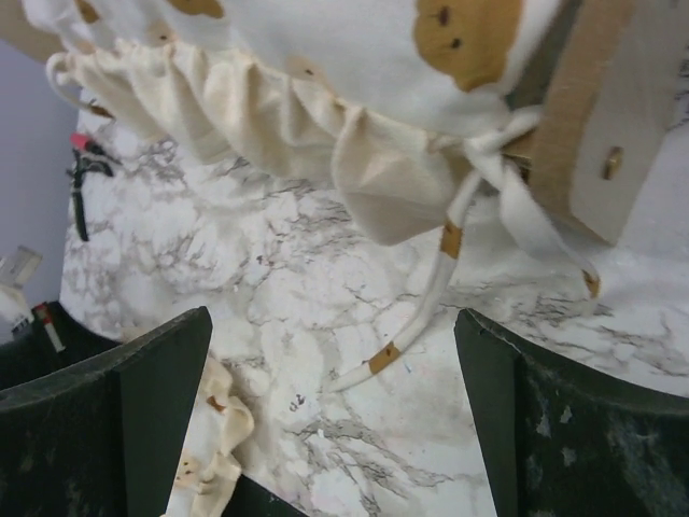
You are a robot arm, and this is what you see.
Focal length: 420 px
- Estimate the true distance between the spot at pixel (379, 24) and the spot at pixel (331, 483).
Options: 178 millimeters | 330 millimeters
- 330 millimeters
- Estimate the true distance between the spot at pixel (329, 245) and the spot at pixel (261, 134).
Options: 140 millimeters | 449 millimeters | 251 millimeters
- 140 millimeters
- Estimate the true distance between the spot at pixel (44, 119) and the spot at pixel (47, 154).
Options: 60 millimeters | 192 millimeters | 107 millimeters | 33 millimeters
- 60 millimeters
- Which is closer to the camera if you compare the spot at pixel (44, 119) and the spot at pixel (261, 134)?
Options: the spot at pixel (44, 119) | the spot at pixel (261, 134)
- the spot at pixel (261, 134)
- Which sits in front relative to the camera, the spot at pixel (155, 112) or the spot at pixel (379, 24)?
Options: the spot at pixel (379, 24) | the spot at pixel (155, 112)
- the spot at pixel (379, 24)
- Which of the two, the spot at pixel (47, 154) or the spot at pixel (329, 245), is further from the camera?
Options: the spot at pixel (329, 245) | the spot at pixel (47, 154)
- the spot at pixel (47, 154)
